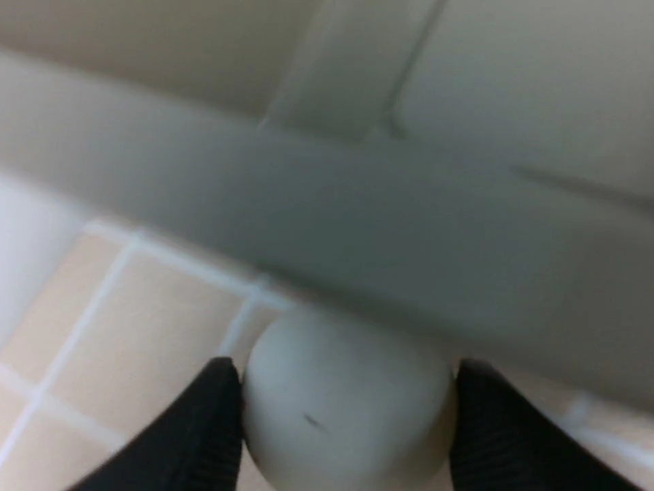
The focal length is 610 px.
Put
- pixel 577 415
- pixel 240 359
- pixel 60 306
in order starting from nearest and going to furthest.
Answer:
pixel 577 415
pixel 240 359
pixel 60 306

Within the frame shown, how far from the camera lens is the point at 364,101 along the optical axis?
0.178 metres

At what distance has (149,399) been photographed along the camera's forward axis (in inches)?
6.41

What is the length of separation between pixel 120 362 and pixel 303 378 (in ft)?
0.286

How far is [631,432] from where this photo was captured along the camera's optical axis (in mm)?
126

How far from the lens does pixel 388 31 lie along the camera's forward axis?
187mm

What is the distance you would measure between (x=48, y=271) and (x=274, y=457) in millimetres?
113

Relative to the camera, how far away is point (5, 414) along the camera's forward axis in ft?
0.573

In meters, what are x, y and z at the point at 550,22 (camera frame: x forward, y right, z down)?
(0.172, 0.062, -0.062)

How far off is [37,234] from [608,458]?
6.12 inches

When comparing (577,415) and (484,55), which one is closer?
(577,415)

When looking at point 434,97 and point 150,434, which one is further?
point 434,97

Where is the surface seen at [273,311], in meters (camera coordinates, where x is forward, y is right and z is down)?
(0.161, -0.014, 0.017)

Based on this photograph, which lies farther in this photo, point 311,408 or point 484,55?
point 484,55

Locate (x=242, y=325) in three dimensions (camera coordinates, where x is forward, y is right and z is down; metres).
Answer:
(0.163, -0.023, 0.021)

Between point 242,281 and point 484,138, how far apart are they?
76mm

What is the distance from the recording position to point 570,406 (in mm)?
132

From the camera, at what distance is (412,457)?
10.0 centimetres

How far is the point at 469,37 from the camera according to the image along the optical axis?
0.179 meters

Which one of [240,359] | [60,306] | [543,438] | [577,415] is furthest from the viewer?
[60,306]

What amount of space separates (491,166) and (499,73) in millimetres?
30

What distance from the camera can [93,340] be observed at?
0.177 m

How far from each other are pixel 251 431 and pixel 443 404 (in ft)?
0.109
